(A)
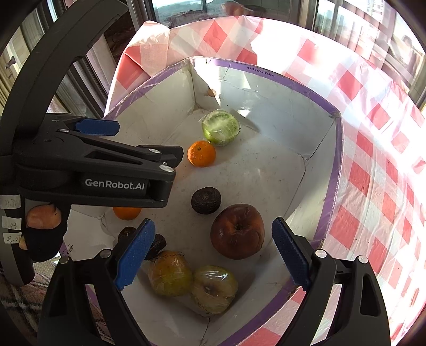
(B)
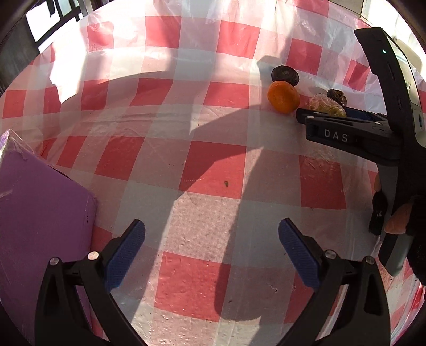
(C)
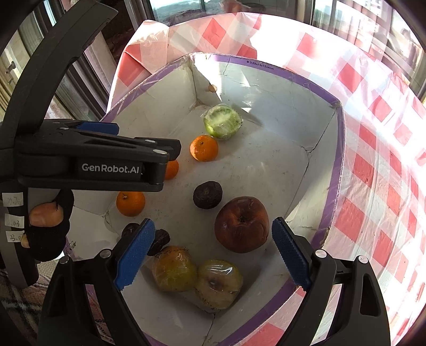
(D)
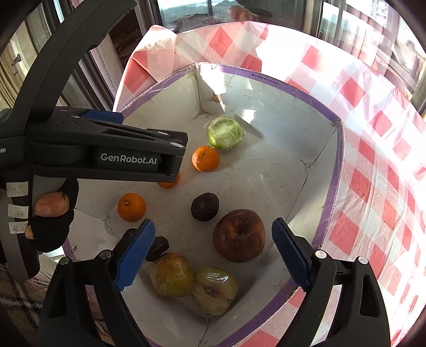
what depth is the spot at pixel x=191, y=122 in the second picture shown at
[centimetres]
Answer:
17.9 cm
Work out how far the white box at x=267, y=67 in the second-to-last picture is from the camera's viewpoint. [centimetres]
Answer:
17.9 cm
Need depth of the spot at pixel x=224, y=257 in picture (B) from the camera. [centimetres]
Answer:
12.0 cm
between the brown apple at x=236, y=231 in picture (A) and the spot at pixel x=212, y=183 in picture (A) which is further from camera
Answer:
the spot at pixel x=212, y=183 in picture (A)
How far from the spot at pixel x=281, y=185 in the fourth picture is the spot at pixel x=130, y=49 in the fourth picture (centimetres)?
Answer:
194.1 cm
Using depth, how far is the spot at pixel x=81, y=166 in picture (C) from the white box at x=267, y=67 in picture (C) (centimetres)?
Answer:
23.1 cm
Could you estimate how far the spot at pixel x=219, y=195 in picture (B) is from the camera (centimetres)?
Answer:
14.2 cm
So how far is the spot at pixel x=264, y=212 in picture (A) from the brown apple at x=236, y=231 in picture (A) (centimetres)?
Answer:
7.4 cm
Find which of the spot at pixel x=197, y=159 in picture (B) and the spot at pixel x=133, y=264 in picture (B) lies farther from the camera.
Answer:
the spot at pixel x=197, y=159 in picture (B)
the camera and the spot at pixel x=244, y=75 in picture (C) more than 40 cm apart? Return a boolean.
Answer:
false
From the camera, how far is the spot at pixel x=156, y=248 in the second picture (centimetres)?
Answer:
12.5 cm
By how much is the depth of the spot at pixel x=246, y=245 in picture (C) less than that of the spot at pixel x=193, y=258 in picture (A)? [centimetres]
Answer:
4.3 cm
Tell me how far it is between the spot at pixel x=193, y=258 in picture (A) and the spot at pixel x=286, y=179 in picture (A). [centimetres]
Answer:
17.6 cm
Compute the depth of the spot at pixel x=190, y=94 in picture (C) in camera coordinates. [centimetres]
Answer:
27.7 cm
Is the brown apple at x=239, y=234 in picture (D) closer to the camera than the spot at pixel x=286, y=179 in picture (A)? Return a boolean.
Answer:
true
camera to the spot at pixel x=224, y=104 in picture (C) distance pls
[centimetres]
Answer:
28.5 cm
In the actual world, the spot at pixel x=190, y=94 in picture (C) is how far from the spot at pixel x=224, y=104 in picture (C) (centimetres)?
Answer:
6.6 cm
